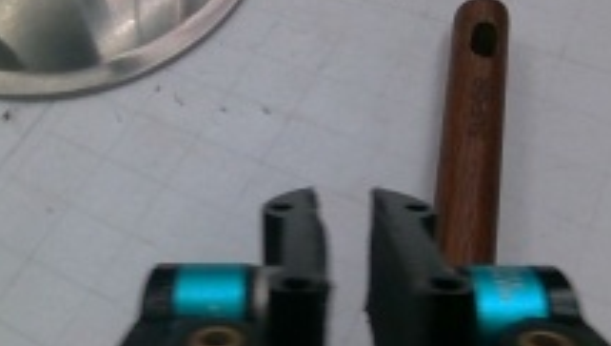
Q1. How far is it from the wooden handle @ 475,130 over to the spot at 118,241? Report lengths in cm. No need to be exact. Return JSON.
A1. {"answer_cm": 11}

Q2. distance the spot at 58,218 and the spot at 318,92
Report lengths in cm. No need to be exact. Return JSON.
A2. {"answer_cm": 9}

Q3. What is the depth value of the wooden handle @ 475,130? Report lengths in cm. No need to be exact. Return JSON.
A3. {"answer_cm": 18}

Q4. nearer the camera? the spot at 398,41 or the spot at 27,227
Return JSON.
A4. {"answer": "spot at 27,227"}

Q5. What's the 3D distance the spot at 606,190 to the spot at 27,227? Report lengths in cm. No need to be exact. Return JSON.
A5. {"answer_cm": 17}

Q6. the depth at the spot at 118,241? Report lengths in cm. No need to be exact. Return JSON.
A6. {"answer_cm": 18}

